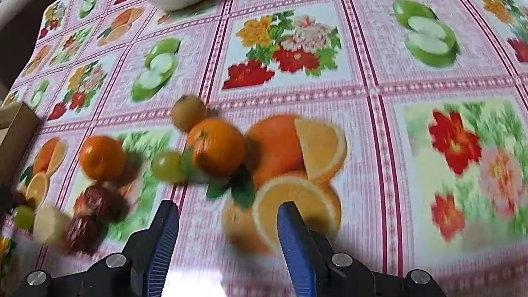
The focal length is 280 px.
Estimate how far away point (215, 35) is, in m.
0.26
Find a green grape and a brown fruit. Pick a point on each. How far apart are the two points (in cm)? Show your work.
Green grape: pixel (166, 163), depth ≈ 16.7 cm
Brown fruit: pixel (189, 110), depth ≈ 18.3 cm
Offset in the image plane ≈ 3.6 cm
Depth offset = 18.3 - 16.7 = 1.6 cm
Total distance = sqrt(offset in the image plane^2 + depth offset^2) = sqrt(3.6^2 + 1.6^2) = 3.9 cm
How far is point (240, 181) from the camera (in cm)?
16.1
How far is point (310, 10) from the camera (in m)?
0.23
